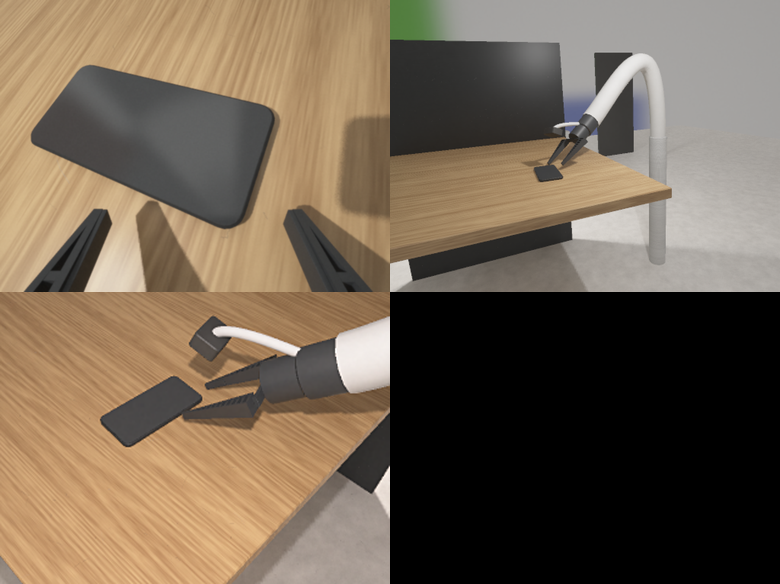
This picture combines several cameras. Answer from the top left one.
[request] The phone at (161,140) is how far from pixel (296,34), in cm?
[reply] 12.7 cm
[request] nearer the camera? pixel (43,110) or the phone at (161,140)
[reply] the phone at (161,140)
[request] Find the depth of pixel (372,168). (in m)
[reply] 0.103 m
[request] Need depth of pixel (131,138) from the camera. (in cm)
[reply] 12.6 cm
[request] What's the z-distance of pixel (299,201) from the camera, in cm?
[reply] 10.3 cm
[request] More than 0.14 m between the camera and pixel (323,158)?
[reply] no
